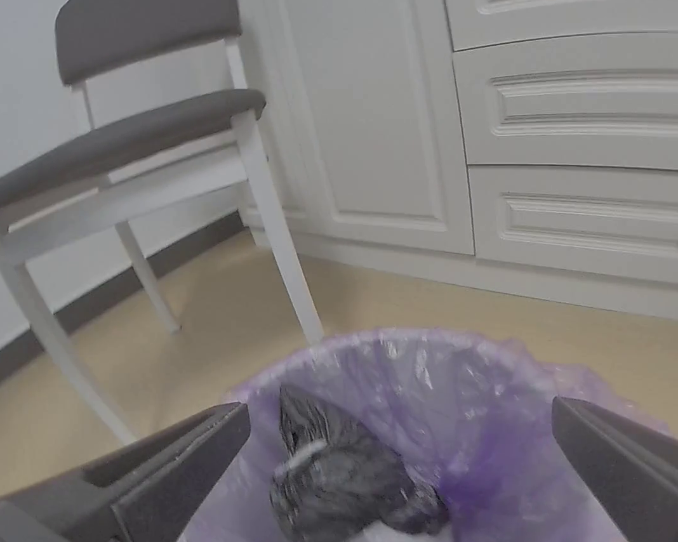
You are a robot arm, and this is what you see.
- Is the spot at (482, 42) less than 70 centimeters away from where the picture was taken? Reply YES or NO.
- YES
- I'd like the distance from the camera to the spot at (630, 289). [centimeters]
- 41.4 centimeters
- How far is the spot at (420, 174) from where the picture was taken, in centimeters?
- 56.9 centimeters
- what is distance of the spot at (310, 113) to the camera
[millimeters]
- 665 millimeters
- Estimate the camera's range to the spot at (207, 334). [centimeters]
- 75.1 centimeters
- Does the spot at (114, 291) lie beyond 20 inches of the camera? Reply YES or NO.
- YES
